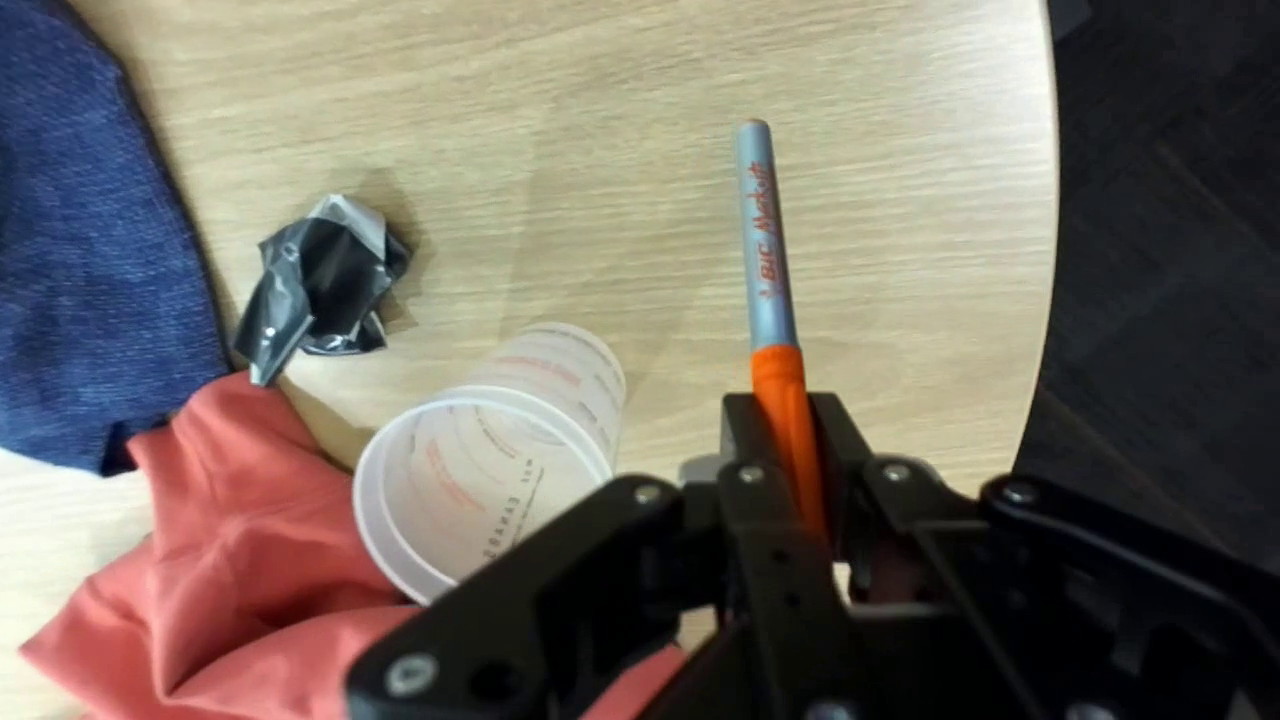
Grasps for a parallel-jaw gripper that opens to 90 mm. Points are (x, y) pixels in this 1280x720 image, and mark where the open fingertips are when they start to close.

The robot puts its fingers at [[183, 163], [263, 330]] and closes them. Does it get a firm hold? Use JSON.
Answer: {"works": false, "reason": "finger_hits_object"}

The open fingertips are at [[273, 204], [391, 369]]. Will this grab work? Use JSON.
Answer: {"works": false, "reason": "blocked"}

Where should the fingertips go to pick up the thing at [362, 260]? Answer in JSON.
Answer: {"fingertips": [[294, 200], [359, 366]]}

